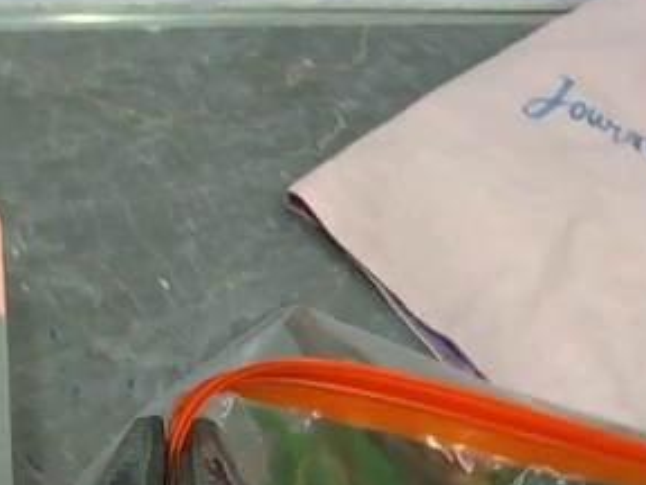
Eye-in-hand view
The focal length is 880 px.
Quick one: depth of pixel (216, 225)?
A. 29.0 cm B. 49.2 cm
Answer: B. 49.2 cm
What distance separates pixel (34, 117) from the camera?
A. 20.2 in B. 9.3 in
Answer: A. 20.2 in
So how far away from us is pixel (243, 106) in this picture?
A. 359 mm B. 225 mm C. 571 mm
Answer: C. 571 mm
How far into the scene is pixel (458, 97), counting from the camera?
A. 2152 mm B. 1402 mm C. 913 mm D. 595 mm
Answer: D. 595 mm
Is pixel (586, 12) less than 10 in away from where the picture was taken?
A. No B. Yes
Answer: A. No
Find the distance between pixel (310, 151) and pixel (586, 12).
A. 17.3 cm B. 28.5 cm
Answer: B. 28.5 cm
